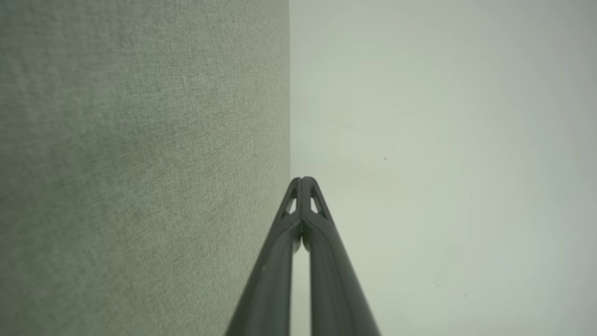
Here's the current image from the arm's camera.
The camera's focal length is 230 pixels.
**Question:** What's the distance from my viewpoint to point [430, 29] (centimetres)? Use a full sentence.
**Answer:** The estimated depth of point [430, 29] from the camera is 38.2 cm.

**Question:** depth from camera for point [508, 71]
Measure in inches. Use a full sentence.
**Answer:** The distance between the lens and point [508, 71] is 14.2 in.

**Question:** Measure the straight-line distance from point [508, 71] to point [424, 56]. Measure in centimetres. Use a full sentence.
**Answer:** The straight-line distance between point [508, 71] and point [424, 56] is 13.8 cm.

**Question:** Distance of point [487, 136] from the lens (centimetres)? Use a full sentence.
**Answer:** In this image, the depth of point [487, 136] is roughly 39.7 cm.

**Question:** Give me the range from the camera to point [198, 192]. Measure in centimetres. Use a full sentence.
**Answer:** Point [198, 192] is at a depth of 14.6 cm.

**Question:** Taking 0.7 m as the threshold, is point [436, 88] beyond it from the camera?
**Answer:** Nope

